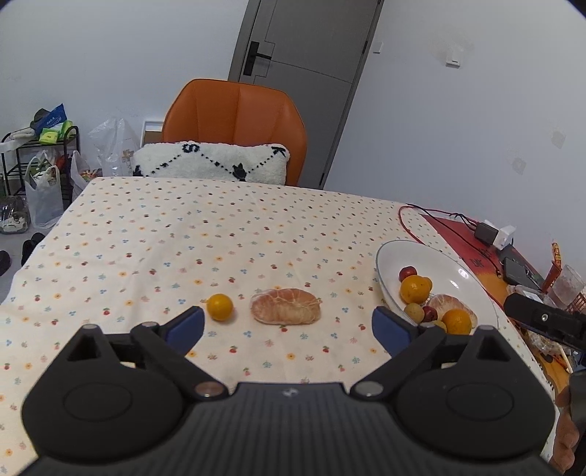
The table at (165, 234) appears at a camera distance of 0.32 m.
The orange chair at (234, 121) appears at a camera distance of 0.83 m.
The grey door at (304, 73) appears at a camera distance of 1.56 m.
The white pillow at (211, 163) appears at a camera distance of 0.72 m.
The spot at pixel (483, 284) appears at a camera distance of 0.43 m.
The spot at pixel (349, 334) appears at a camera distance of 0.27 m.
